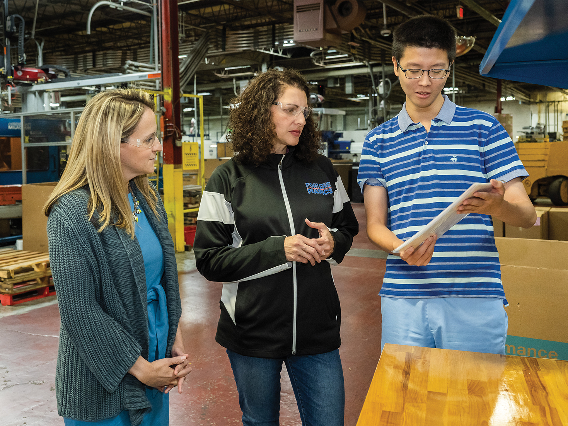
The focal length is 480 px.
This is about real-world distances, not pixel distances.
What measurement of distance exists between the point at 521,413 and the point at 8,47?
362 inches

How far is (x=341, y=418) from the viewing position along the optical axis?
167cm

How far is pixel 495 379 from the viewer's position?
123 centimetres

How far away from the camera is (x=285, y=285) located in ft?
5.28

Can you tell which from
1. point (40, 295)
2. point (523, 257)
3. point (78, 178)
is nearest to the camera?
point (78, 178)

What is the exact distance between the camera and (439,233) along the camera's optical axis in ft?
4.78

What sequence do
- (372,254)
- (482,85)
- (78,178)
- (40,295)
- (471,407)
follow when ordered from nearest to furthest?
(471,407) < (78,178) < (40,295) < (372,254) < (482,85)

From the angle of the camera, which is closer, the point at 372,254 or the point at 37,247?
the point at 37,247

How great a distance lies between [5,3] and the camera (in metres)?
7.70

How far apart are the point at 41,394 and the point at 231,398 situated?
1.23m

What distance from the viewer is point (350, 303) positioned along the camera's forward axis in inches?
193

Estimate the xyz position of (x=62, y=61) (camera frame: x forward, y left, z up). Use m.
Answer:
(13.78, 6.43, 4.39)

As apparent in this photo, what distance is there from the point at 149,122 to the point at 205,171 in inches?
568

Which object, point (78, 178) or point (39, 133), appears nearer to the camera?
point (78, 178)

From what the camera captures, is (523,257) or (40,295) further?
(40,295)

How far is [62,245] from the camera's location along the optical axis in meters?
1.31

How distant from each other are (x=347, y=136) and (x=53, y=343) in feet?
67.4

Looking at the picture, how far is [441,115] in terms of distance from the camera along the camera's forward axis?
63.5 inches

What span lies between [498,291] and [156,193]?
1232mm

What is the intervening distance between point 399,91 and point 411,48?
19.7 m

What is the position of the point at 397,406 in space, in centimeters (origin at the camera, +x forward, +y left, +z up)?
(112, -27, -45)

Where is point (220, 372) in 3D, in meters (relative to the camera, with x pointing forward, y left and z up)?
(3.34, 0.44, -1.12)

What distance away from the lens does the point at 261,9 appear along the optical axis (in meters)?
11.0
